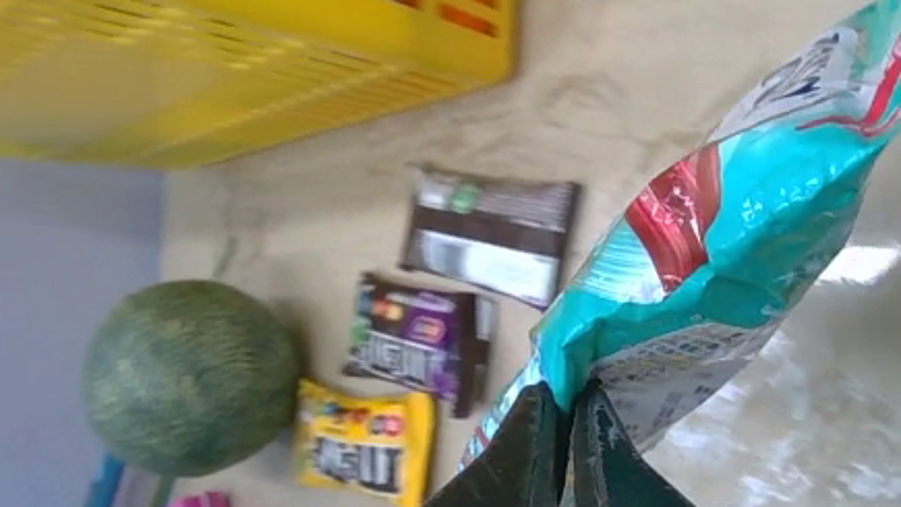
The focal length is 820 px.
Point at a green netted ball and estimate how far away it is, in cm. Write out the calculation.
Position in the image: (191, 377)
Endpoints: (192, 282), (192, 474)
Size in the image = 474 - 282 = 192 px
True size ≈ 11.2 cm
Distance from the camera = focal length * true size / size in the image = 820 * 11.2 / 192 = 47.8 cm
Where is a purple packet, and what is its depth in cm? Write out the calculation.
Position in the image: (417, 336)
Endpoints: (412, 387), (430, 290)
Size in the image = sqrt((430 - 412)^2 + (387 - 290)^2) = 99 px
True size ≈ 5.1 cm
Distance from the camera = focal length * true size / size in the image = 820 * 5.1 / 99 = 42.2 cm
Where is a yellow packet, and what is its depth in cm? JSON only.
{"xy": [357, 443], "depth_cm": 44.6}
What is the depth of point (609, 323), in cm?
12.6
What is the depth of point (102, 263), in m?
0.688
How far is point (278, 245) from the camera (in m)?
0.560
